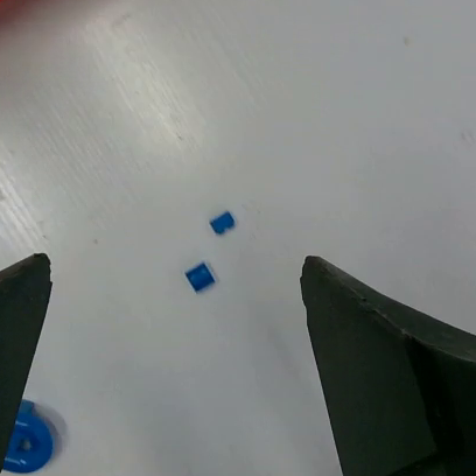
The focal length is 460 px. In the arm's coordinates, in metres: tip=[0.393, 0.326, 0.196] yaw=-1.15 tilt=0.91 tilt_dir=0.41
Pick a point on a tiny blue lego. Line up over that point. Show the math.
Tiny blue lego: at (200, 275)
Spot straight below the gripper: (179, 242)
Error right in the picture ≈ 0.015 m
Error up in the picture ≈ -0.023 m
Picture right, in the arm's axes = (cos(yaw), sin(yaw)) = (cos(-1.15), sin(-1.15)) = (0.408, -0.913)
Picture up, in the arm's axes = (-sin(yaw), cos(yaw)) = (0.913, 0.408)
Move = error right × picture right + error up × picture up = 0.015 × (0.408, -0.913) + (-0.023) × (0.913, 0.408) = (-0.015, -0.023) m
Goal = tip + move = (0.393, 0.326) + (-0.015, -0.023) = (0.378, 0.303) m
Distance to move = √((-0.015)² + (-0.023)²) = 0.027 m
Lined up before moving (within 0.02 m)? 0.027 ≥ 0.02, so no
